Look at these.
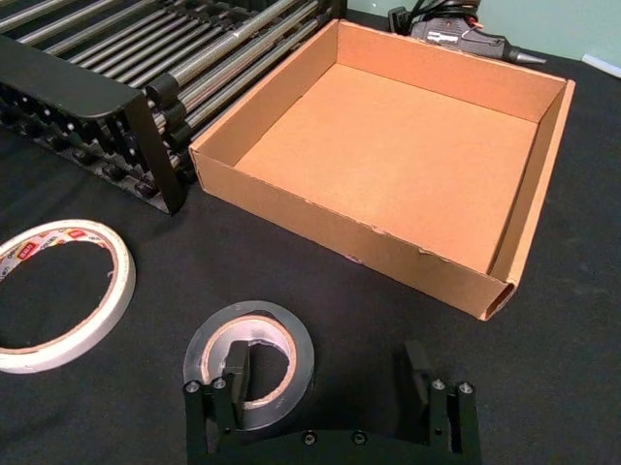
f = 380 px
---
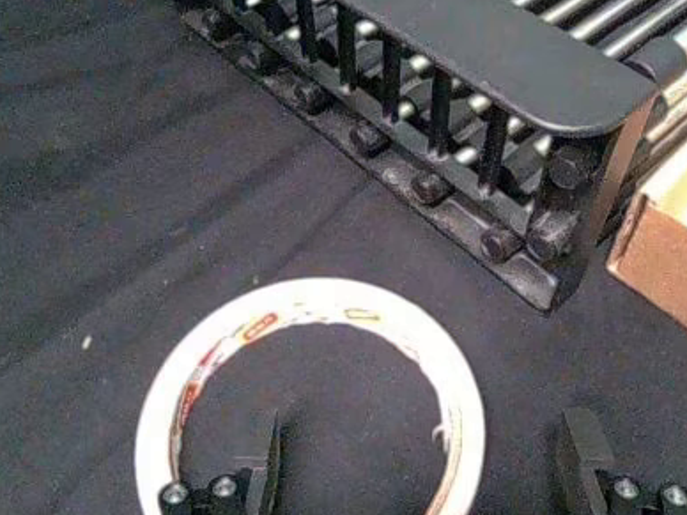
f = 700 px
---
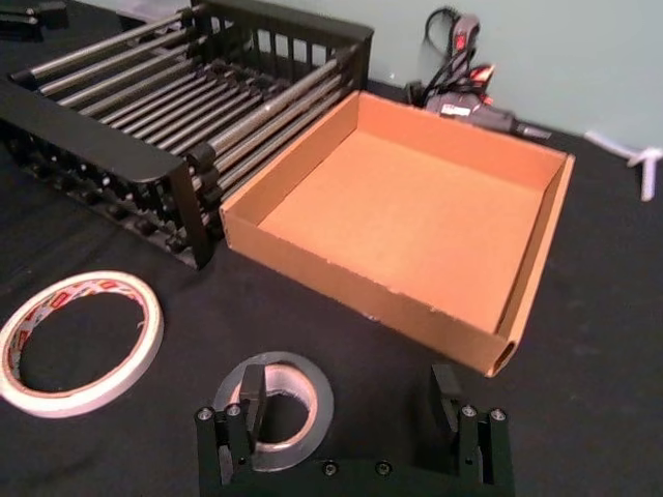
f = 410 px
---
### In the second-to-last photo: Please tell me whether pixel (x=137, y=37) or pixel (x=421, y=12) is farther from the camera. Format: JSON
{"answer": "pixel (x=137, y=37)"}

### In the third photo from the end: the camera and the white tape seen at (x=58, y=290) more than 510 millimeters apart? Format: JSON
{"answer": false}

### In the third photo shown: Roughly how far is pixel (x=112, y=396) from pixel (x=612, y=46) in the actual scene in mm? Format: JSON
{"answer_mm": 475}

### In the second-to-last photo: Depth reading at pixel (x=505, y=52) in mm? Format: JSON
{"answer_mm": 158}

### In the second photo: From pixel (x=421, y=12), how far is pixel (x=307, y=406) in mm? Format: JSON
{"answer_mm": 113}

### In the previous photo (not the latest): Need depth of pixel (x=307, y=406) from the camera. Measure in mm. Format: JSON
{"answer_mm": 204}

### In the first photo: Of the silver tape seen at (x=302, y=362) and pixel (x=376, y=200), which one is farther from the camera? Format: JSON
{"answer": "pixel (x=376, y=200)"}

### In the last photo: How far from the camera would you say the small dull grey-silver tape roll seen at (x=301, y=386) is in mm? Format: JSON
{"answer_mm": 222}

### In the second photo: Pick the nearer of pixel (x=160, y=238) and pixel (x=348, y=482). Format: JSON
{"answer": "pixel (x=348, y=482)"}

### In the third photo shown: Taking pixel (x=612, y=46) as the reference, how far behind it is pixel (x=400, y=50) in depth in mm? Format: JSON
{"answer_mm": 99}

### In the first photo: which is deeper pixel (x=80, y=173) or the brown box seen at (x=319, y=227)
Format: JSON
{"answer": "pixel (x=80, y=173)"}

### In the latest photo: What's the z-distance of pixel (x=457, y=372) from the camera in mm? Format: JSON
{"answer_mm": 242}

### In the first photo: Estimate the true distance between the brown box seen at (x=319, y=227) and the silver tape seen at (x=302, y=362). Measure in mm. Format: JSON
{"answer_mm": 80}

